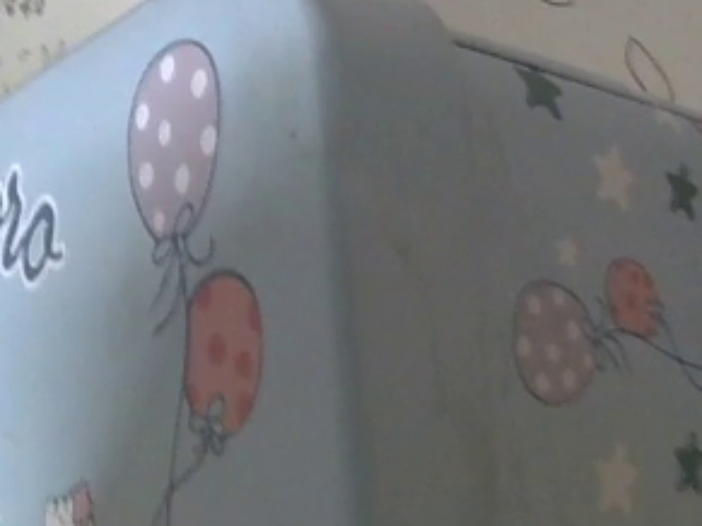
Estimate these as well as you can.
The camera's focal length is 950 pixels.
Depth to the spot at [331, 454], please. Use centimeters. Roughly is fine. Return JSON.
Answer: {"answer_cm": 6}
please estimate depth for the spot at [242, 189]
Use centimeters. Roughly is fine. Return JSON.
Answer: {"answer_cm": 7}
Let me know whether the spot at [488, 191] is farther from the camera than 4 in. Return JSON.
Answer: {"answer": false}
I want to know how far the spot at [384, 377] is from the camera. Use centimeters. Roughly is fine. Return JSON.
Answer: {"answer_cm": 7}
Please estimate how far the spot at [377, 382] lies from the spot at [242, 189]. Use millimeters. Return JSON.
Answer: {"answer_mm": 19}
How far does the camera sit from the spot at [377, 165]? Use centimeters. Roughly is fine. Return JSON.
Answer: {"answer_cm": 7}
